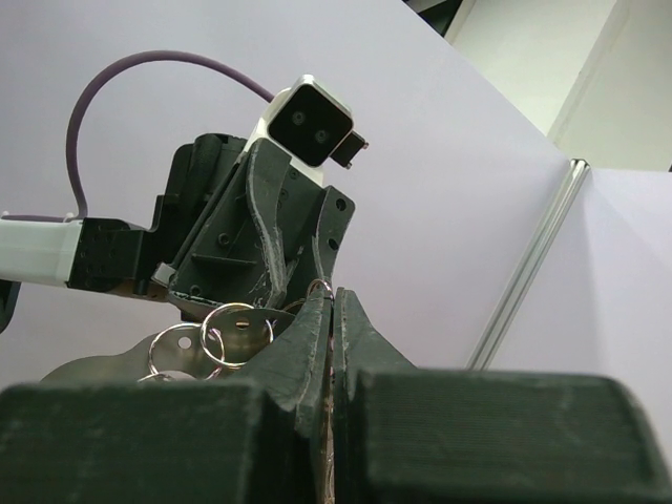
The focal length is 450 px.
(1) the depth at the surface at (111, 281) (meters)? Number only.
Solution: 0.32
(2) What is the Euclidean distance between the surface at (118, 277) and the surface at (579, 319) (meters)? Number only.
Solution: 0.83
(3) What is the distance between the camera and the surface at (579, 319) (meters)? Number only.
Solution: 0.86
